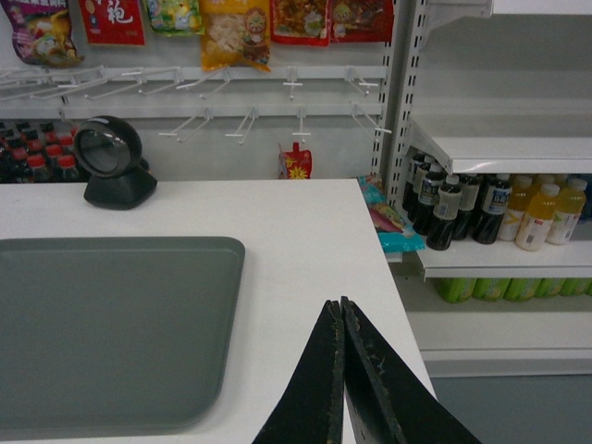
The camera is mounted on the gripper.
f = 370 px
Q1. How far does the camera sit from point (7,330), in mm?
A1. 376 mm.

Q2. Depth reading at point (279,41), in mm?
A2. 903 mm.

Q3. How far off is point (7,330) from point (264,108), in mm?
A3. 793 mm.

